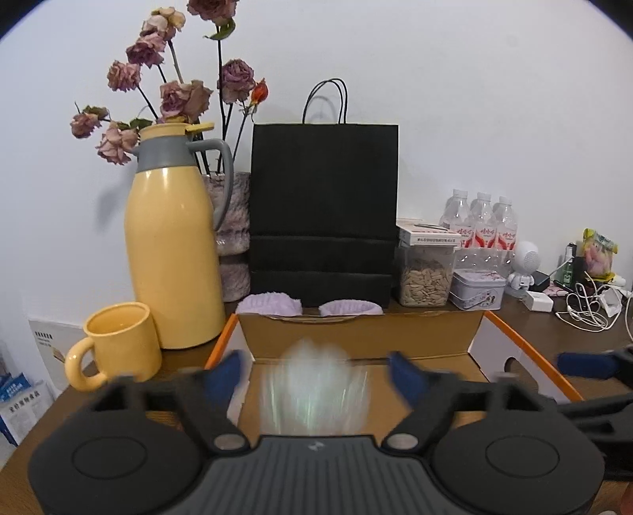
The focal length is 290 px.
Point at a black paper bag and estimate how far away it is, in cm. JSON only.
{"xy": [324, 185], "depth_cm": 46.5}
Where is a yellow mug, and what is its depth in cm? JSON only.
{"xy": [122, 338], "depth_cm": 27.3}
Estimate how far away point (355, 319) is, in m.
0.339
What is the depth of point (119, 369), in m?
0.278
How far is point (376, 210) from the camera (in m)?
0.470
